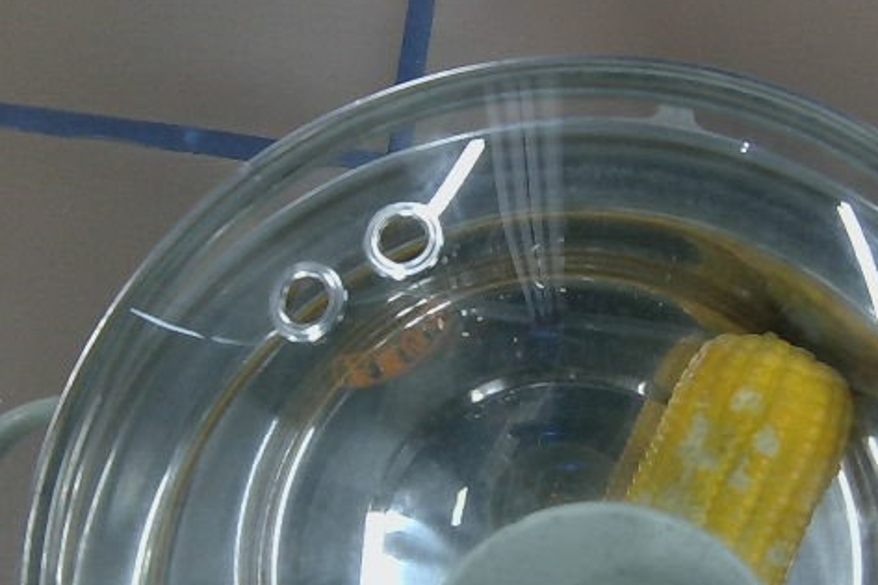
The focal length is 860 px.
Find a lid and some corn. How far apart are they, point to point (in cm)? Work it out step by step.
Lid: at (392, 350), depth ≈ 25.0 cm
Corn: at (743, 457), depth ≈ 23.0 cm
Gap in the image plane ≈ 10.1 cm
Depth gap = 25.0 − 23.0 = 2.0 cm
Distance = √(gap in the image plane² + depth gap²) = √(10.1² + 2.0²) = 10.3 cm
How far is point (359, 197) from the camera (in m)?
0.198
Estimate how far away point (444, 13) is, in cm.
32.5
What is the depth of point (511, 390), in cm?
29.1
